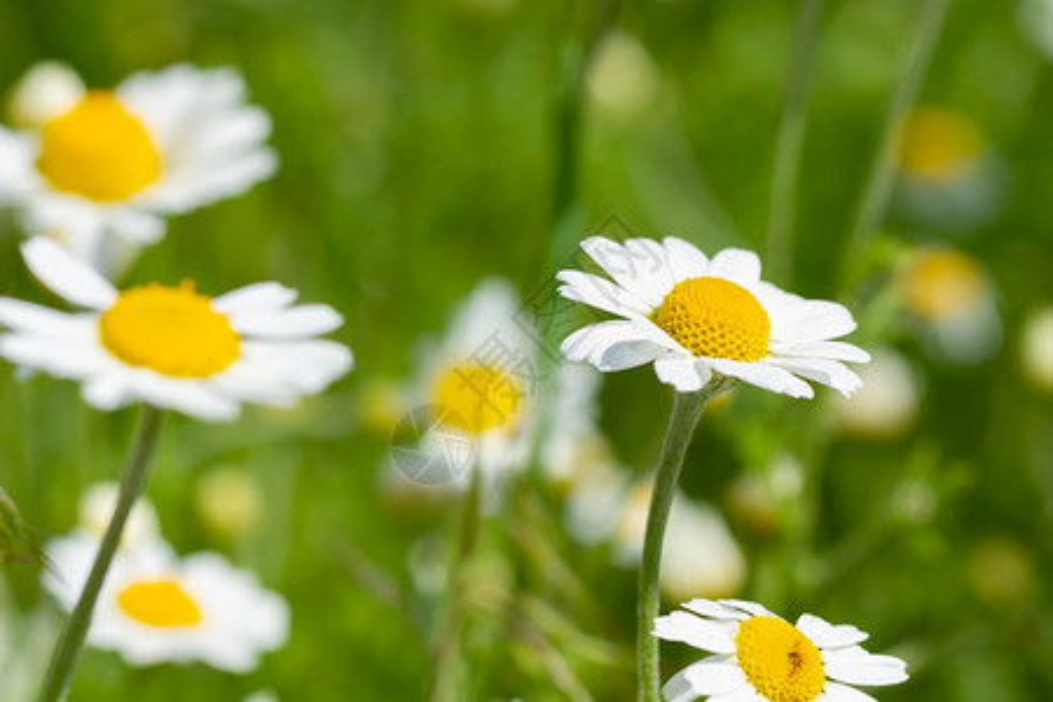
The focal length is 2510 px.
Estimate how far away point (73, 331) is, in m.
0.205
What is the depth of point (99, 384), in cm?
19.8
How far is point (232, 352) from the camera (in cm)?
20.8
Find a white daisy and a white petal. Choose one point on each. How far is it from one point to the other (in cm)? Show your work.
White daisy: at (705, 319), depth ≈ 19.0 cm
White petal: at (286, 321), depth ≈ 21.0 cm
Offset in the image plane ≈ 3.4 cm
Depth offset = 21.0 − 19.0 = 2.0 cm
Total distance = √(offset in the image plane² + depth offset²) = √(3.4² + 2.0²) = 3.9 cm
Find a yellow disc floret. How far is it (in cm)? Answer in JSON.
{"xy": [169, 331], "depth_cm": 20.4}
